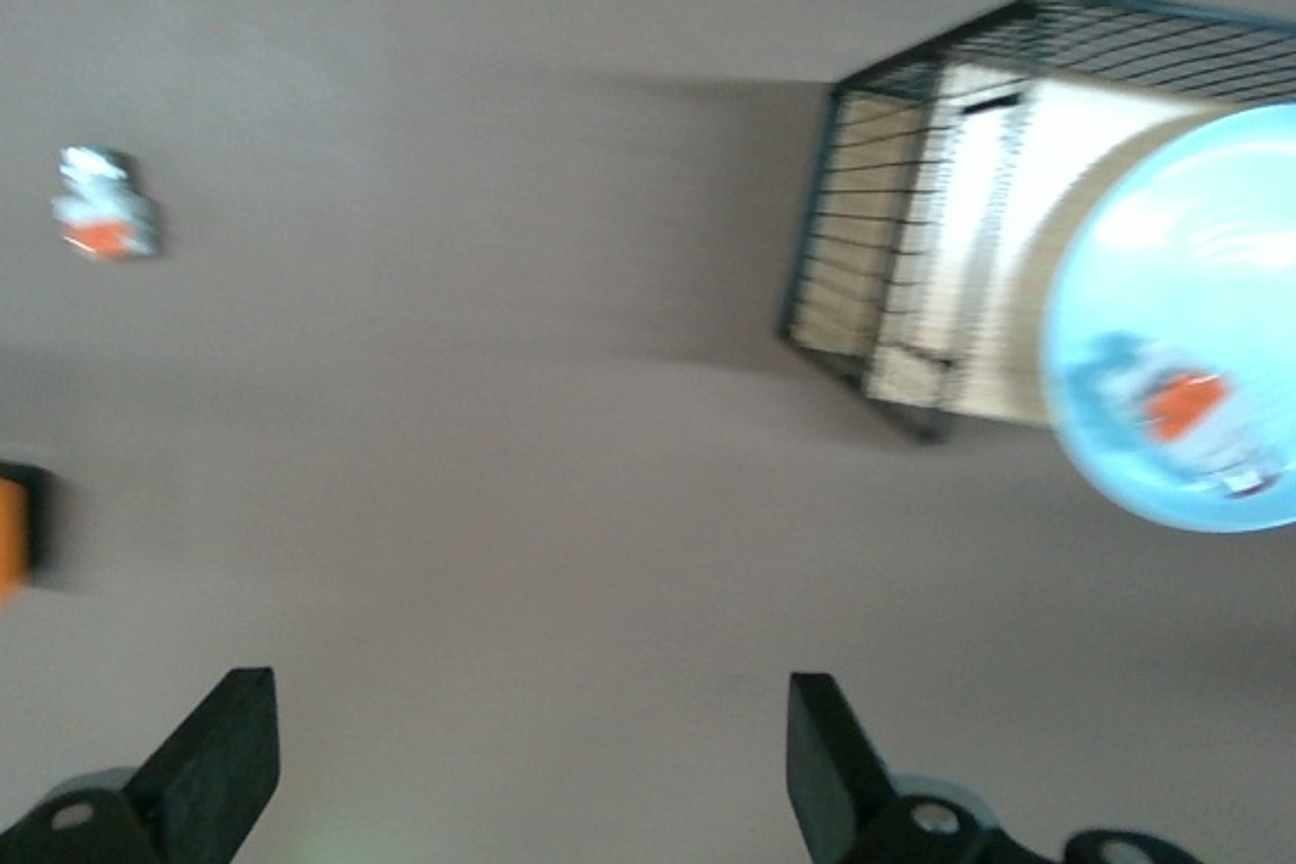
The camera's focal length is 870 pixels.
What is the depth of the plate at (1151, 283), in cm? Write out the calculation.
Physical span ≈ 16.9 cm
Opposite edges: (1168, 144), (1168, 524)
Apparent span = 524 − 144 = 380 px
Distance = focal length × physical span / apparent span = 870 × 16.9 / 380 = 38.7 cm
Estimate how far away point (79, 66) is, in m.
0.521
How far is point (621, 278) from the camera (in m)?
0.543
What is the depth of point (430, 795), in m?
0.627
